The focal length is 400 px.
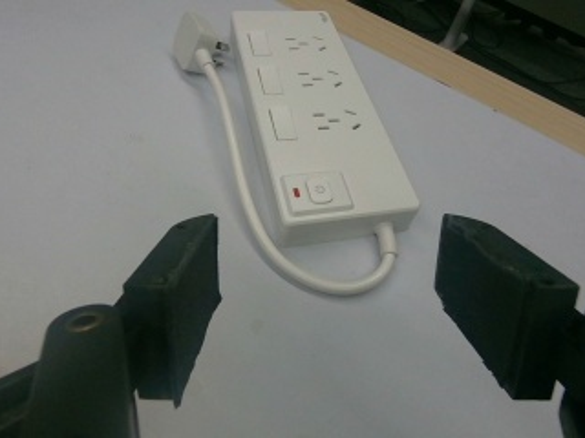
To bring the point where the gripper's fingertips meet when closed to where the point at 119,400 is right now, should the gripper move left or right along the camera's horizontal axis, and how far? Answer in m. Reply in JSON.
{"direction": "left", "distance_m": 0.031}

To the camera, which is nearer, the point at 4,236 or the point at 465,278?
the point at 465,278

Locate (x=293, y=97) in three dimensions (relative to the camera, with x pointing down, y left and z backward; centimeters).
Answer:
(-8.5, -0.1, -27.7)

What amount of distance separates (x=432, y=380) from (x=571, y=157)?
0.758 feet

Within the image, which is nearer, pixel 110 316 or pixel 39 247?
pixel 110 316

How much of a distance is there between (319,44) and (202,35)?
91mm

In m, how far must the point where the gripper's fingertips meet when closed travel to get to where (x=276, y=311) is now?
0.112

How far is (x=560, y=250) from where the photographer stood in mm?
265

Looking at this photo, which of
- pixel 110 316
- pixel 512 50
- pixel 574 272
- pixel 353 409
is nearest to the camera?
pixel 110 316

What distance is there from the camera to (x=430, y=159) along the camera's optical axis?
0.296 meters

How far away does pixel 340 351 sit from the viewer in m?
0.207

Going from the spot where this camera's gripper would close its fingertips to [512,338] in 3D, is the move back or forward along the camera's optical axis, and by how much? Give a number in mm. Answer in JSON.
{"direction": "back", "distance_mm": 39}

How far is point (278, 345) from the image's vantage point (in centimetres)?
20.4

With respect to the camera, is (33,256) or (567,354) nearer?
(567,354)

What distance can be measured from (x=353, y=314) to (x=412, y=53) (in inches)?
12.03

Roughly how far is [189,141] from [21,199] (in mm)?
107

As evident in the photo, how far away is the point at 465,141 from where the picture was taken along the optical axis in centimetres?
31.2

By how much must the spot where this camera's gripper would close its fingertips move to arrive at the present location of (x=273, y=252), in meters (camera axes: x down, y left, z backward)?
(0.013, 0.019, -0.113)

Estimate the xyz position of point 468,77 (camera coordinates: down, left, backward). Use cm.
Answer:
(-14.4, -17.9, -40.3)

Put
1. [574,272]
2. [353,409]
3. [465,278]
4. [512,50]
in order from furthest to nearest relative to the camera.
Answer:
[512,50]
[574,272]
[353,409]
[465,278]

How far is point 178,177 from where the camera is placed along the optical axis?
256mm

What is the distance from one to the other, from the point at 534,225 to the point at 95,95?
1.065ft

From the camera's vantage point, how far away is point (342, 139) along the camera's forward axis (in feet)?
0.850

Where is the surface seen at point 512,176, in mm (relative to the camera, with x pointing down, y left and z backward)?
(-32, -166, -298)

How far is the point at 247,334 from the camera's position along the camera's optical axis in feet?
0.674

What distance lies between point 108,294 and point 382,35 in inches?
14.53

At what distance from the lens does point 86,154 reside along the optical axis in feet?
0.841
